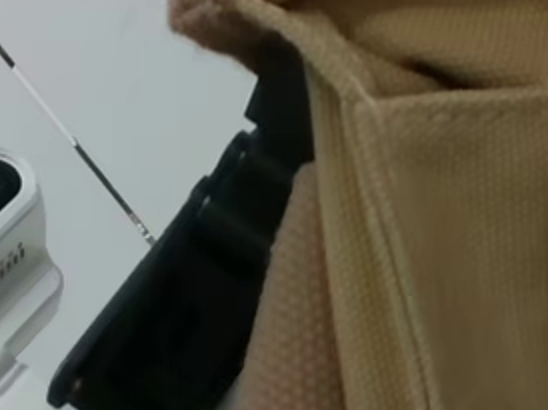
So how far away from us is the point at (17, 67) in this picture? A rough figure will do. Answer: 0.75 metres
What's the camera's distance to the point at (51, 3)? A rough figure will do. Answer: 0.75 metres
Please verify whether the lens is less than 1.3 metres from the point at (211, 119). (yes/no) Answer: yes
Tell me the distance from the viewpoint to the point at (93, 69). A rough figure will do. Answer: 0.76 metres
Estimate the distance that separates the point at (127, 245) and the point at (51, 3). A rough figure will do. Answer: 0.15 metres
